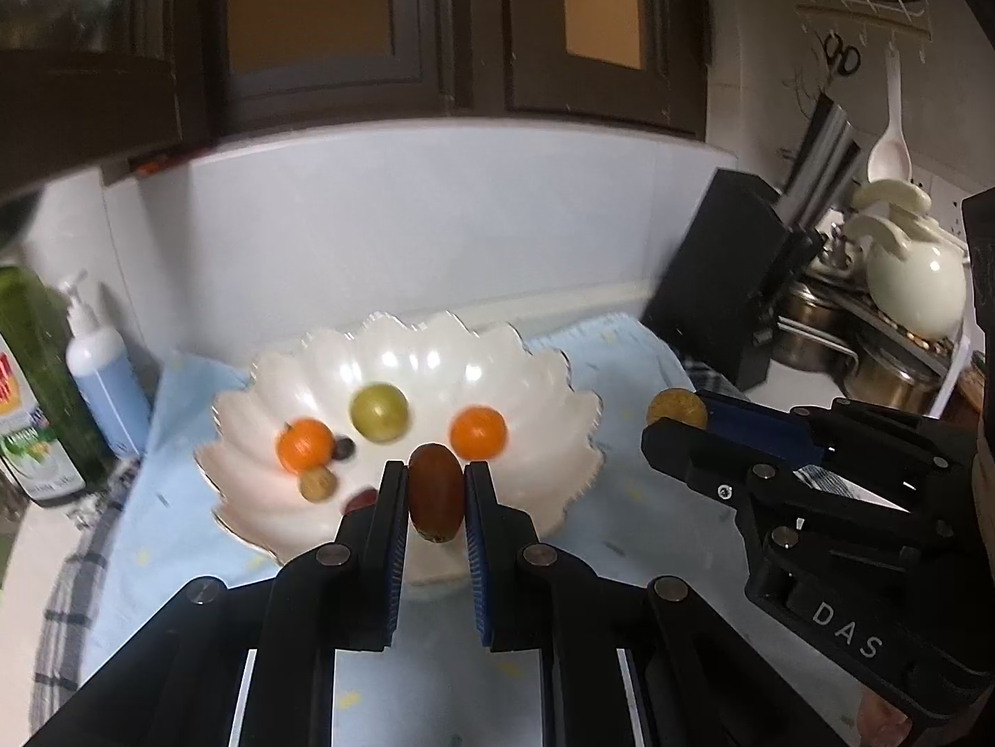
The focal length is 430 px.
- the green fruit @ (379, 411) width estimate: 46 mm
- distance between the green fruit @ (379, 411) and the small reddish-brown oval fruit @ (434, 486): 221 mm
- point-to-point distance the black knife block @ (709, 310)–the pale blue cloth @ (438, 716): 447 mm
